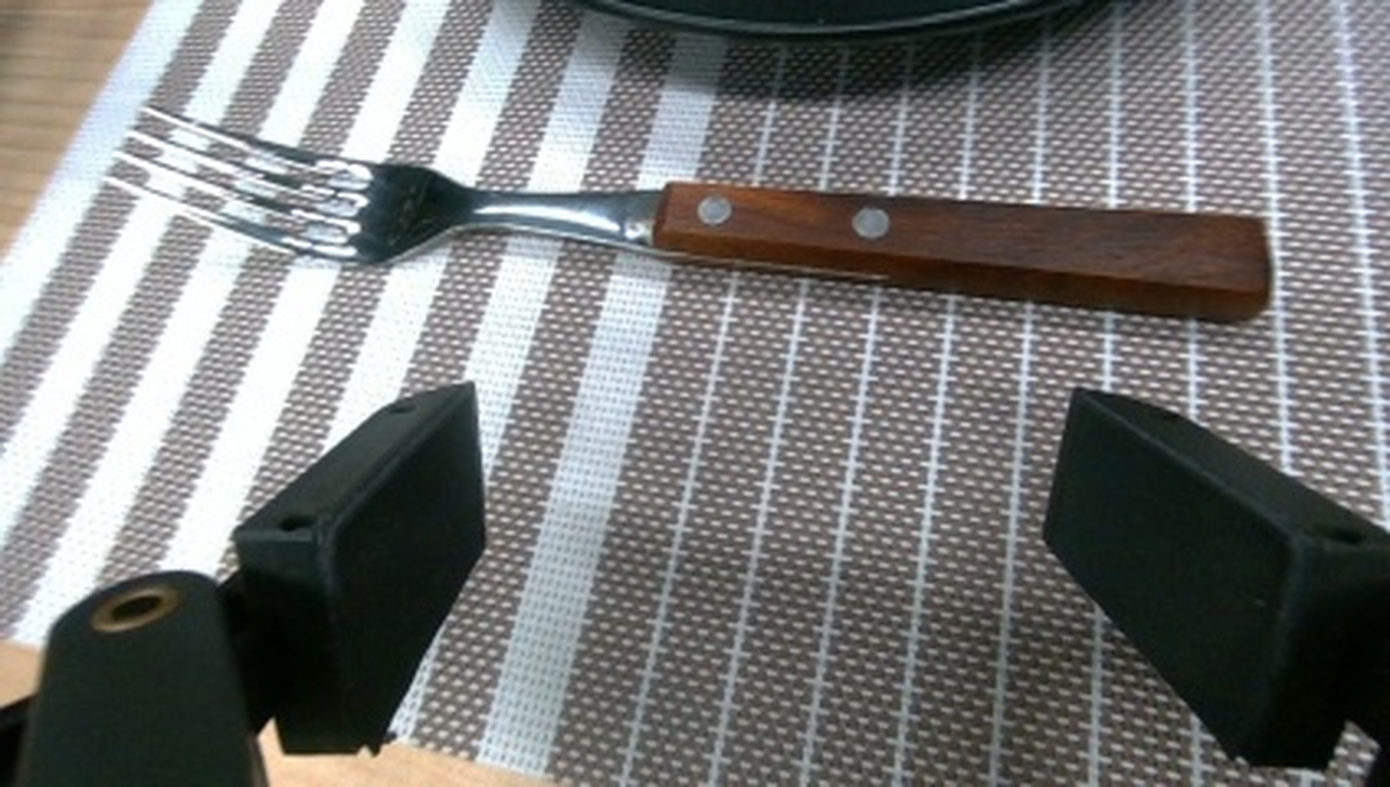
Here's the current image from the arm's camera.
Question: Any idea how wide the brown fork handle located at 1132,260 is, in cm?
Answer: 1.5 cm.

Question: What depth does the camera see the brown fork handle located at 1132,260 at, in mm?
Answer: 111 mm.

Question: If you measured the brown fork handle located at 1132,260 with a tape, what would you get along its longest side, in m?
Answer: 0.096 m.

